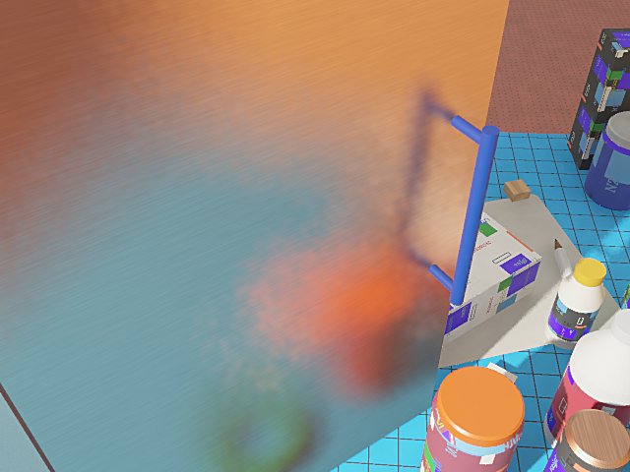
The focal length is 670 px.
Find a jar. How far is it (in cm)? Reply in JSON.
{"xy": [473, 423], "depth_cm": 53.7}
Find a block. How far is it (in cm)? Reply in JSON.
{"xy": [517, 190], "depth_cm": 93.7}
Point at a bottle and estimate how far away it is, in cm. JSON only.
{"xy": [576, 304], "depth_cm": 70.7}
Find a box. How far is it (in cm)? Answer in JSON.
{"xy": [601, 94], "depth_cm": 90.3}
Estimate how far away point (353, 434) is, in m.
0.64
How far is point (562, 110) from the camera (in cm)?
225.1
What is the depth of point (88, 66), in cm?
27.2
